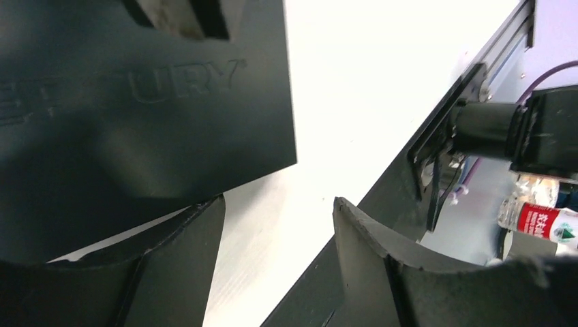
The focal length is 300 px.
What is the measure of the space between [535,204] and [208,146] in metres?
0.749

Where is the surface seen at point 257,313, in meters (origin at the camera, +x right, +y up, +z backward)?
(-0.020, -0.099, -0.199)

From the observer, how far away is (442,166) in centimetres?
34.1

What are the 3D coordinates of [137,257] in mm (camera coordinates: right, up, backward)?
(-36, -22, -70)

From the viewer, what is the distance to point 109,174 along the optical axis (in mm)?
101

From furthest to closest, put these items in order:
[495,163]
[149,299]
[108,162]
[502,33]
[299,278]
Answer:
[495,163], [502,33], [299,278], [108,162], [149,299]

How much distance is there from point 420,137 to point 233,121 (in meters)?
0.240

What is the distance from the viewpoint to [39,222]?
91 millimetres

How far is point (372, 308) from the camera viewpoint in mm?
79

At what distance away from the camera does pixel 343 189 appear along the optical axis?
235mm

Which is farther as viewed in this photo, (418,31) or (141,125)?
(418,31)

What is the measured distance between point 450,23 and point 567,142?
0.504ft

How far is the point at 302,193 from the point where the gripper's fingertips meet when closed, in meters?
0.057

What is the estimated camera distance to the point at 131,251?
0.076m

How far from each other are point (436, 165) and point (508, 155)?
67 mm

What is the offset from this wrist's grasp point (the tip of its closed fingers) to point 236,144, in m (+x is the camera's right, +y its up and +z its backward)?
(-0.018, 0.027, 0.016)

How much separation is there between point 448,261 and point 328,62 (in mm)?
156

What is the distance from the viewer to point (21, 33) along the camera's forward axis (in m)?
0.079

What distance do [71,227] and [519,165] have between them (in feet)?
1.150

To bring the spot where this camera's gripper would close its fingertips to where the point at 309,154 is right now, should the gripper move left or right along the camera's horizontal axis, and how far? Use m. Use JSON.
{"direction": "right", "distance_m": 0.020}

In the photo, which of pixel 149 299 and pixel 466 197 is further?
pixel 466 197

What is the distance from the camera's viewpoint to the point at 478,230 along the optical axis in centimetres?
53.8

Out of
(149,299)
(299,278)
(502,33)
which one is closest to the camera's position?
(149,299)

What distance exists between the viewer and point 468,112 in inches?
12.57

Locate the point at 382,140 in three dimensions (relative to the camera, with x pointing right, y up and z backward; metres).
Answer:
(0.083, 0.023, -0.258)

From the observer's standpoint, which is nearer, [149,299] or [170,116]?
[149,299]

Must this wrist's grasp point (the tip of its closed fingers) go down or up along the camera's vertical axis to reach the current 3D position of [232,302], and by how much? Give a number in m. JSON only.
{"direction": "down", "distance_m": 0.067}
